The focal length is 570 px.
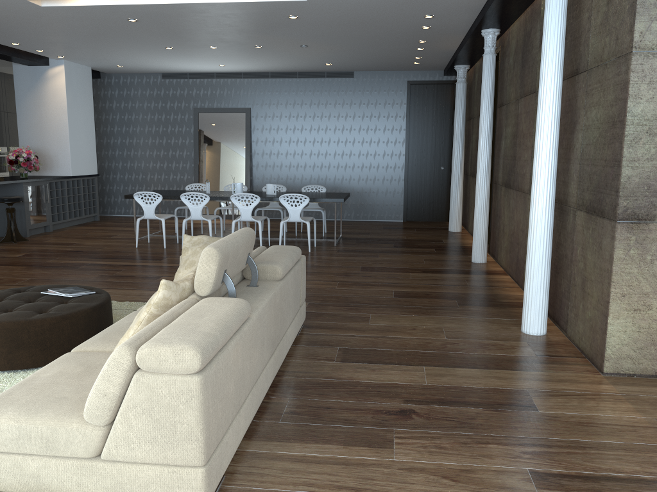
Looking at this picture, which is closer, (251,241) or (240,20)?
(251,241)

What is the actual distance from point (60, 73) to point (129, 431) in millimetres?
9697

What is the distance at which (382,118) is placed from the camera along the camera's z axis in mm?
11431

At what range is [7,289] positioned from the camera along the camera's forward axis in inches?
171

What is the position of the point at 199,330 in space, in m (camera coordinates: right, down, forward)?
(-0.52, 0.34, 2.29)

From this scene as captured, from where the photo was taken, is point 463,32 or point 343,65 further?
point 343,65

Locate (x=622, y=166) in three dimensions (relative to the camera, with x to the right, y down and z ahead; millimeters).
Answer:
(1779, -484, 3448)

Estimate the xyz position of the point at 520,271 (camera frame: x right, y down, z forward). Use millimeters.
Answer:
(2042, 269, 6046)

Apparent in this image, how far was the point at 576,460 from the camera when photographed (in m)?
2.65

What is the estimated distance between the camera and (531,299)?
444 centimetres

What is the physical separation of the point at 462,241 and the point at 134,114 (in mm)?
7355

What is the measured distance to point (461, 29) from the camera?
7.39 meters

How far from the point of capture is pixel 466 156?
1079cm

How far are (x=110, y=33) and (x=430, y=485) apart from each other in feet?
24.6

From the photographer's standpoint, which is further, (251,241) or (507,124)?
(507,124)

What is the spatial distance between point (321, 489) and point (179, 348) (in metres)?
0.89

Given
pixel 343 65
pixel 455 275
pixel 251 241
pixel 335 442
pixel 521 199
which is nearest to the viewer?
pixel 335 442

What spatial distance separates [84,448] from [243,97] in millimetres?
10234

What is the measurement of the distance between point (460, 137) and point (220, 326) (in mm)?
8384

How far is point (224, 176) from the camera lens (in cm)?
1184

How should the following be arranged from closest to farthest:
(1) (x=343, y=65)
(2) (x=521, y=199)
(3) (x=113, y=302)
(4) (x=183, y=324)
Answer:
(4) (x=183, y=324) < (3) (x=113, y=302) < (2) (x=521, y=199) < (1) (x=343, y=65)

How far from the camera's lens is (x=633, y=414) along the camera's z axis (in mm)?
3128

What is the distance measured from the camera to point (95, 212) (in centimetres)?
1148
